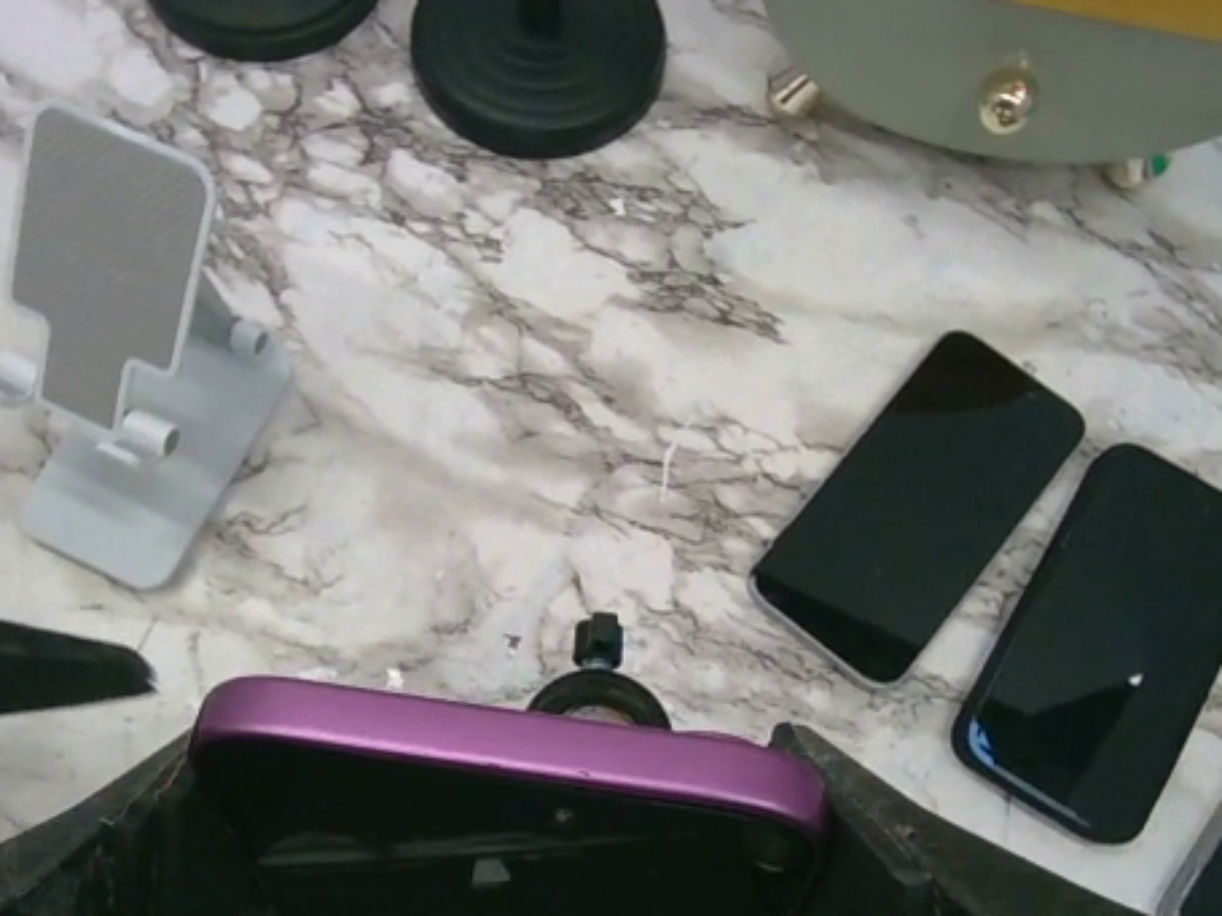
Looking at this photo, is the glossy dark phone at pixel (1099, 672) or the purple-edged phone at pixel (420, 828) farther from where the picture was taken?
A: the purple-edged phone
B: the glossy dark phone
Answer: B
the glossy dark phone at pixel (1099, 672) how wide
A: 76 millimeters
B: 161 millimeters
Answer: A
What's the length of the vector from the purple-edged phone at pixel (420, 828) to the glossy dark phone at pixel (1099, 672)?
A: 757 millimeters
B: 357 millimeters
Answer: B
